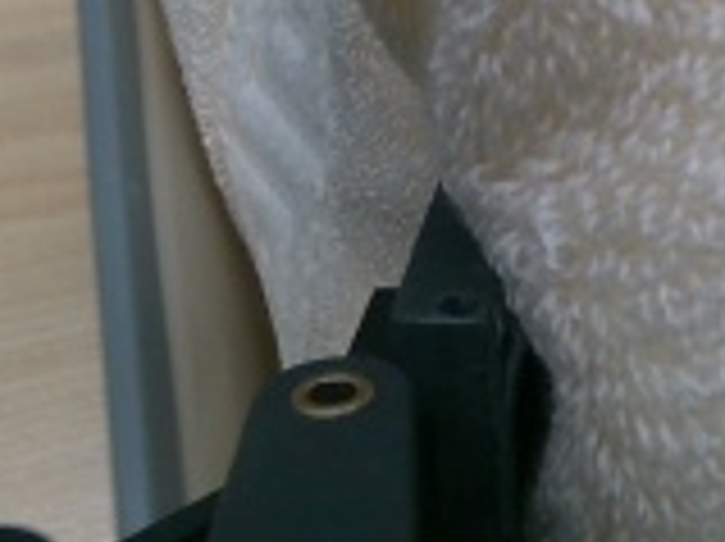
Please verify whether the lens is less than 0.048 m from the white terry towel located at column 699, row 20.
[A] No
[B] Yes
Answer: A
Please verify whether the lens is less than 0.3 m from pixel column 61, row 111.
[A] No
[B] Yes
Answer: B
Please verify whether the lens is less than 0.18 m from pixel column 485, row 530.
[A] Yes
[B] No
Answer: A
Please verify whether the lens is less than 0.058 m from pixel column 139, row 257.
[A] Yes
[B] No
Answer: B
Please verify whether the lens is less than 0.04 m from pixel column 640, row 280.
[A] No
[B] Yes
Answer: A
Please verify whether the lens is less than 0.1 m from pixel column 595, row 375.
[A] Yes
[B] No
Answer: A
